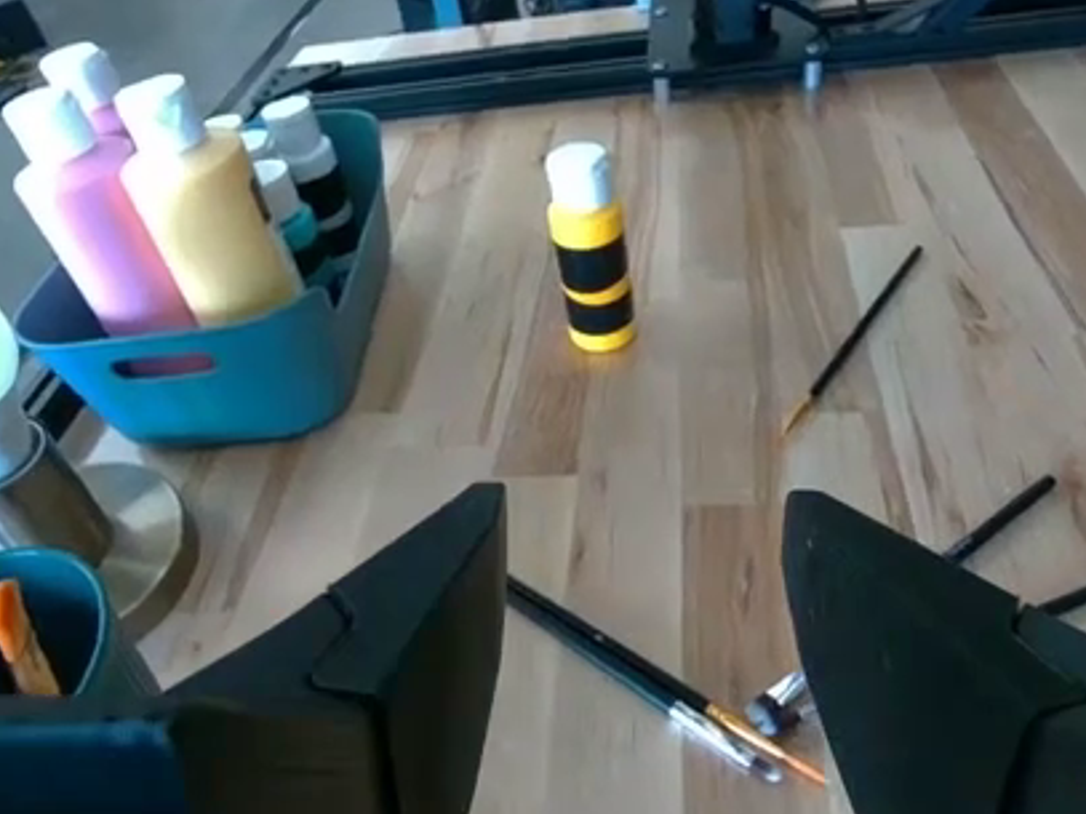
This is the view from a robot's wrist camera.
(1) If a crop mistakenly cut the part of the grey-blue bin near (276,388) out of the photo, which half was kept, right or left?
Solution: Right.
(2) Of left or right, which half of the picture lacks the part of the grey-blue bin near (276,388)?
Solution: Right.
